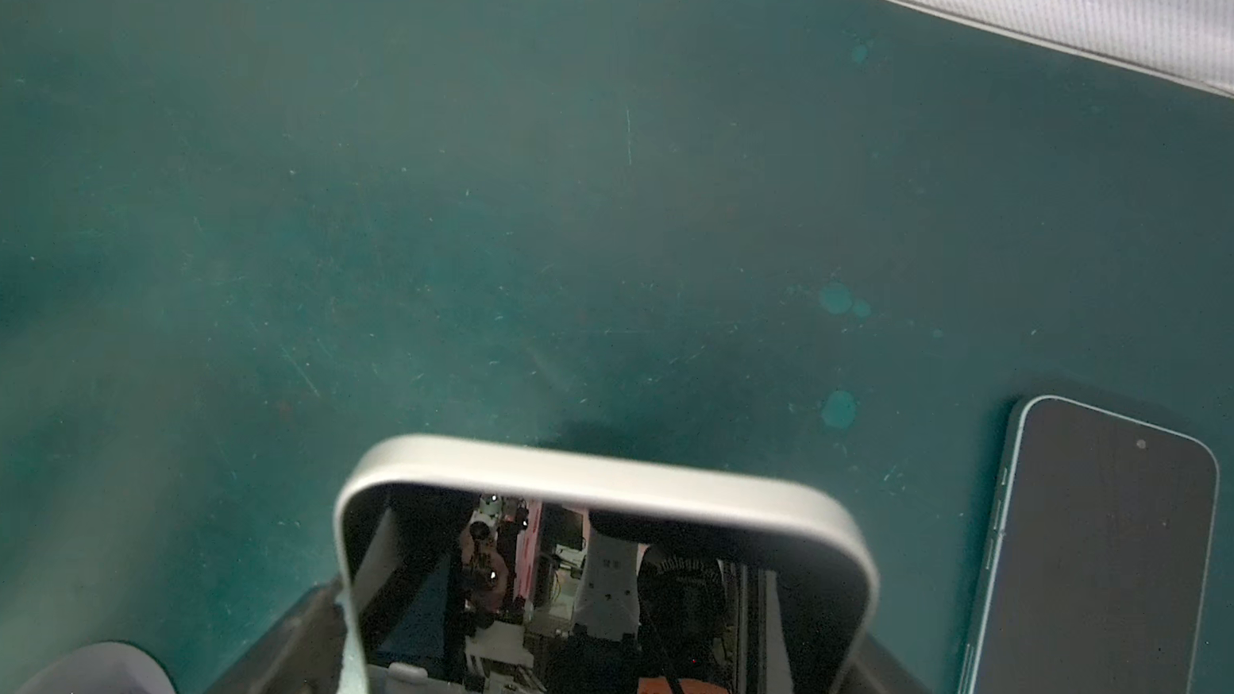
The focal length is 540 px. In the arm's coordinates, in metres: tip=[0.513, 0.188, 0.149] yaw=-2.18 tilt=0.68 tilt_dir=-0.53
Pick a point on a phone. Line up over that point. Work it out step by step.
Phone: at (1094, 563)
Spot straight below the gripper: (578, 509)
Offset right in the image ≈ 0.191 m
Offset up in the image ≈ -0.017 m
Image right, in the arm's axes = (cos(yaw), sin(yaw)) = (cos(-2.18), sin(-2.18)) = (-0.572, -0.820)
Image up, in the arm's axes = (-sin(yaw), cos(yaw)) = (0.820, -0.572)
Move = offset right × image right + offset up × image up = 0.191 × (-0.572, -0.820) + (-0.017) × (0.820, -0.572) = (-0.123, -0.147) m
New position = tip + move = (0.513, 0.188) + (-0.123, -0.147) = (0.390, 0.041) m
Distance to move = √((-0.123)² + (-0.147)²) = 0.192 m
Lined up before the move (within 0.02 m)? 0.192 ≥ 0.02, so no
